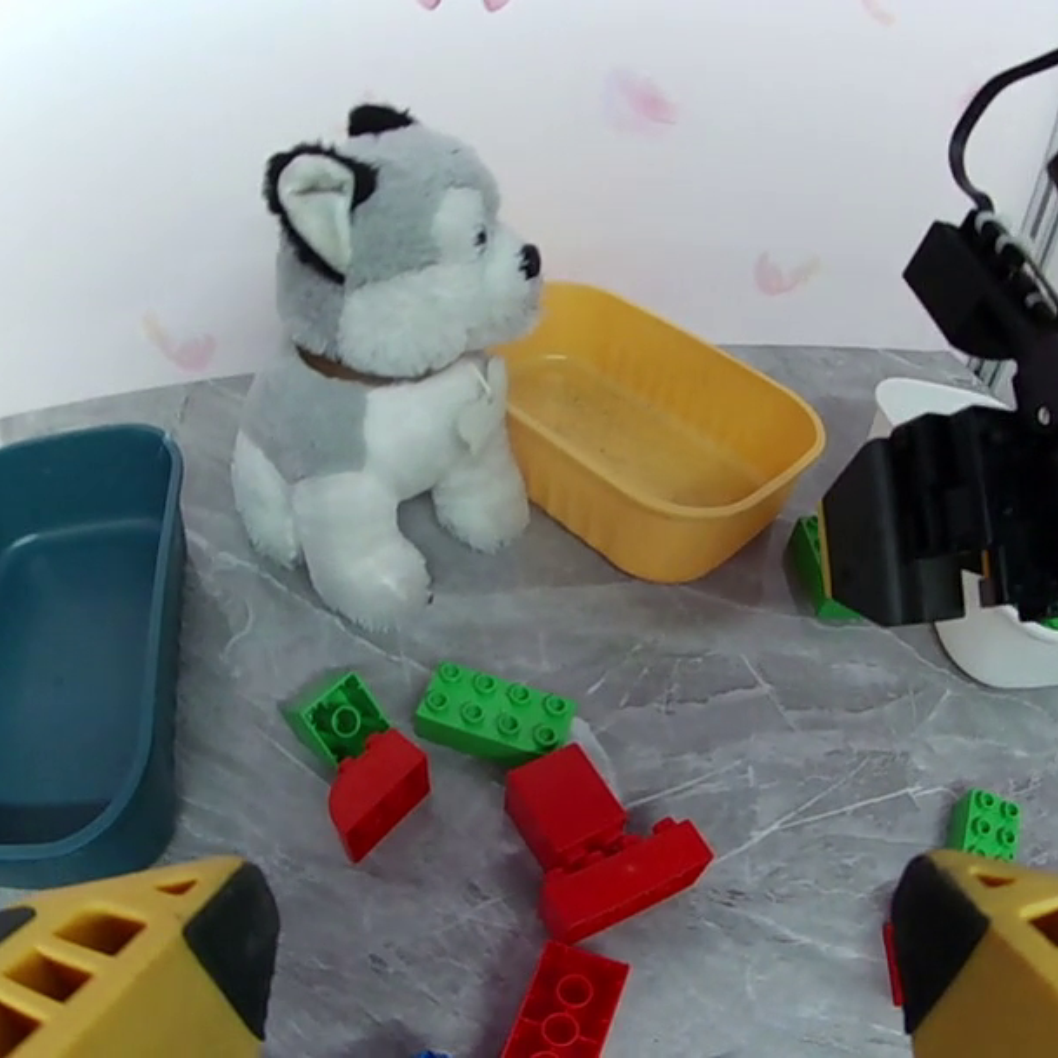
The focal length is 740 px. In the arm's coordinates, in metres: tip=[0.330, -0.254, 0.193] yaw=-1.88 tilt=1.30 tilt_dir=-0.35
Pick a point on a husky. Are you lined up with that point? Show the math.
Husky: pixel (383, 401)
Going straight down, the gripper lands at: (516, 1041)
Error right in the image ≈ -0.078 m
Error up in the image ≈ 0.227 m
Image right, in the arm's axes = (cos(yaw), sin(yaw)) = (cos(-1.88), sin(-1.88)) = (-0.304, -0.953)
Image up, in the arm's axes = (-sin(yaw), cos(yaw)) = (0.953, -0.304)
Move = error right * image right + error up * image up = -0.078 * (-0.304, -0.953) + 0.227 * (0.953, -0.304) = (0.240, 0.005) m
Target = tip + move = (0.330, -0.254) + (0.240, 0.005) = (0.570, -0.249) m
Length of the move = sqrt(0.240^2 + 0.005^2) = 0.240 m
Lined up (within 0.02 m)? 0.240 >= 0.02, so no
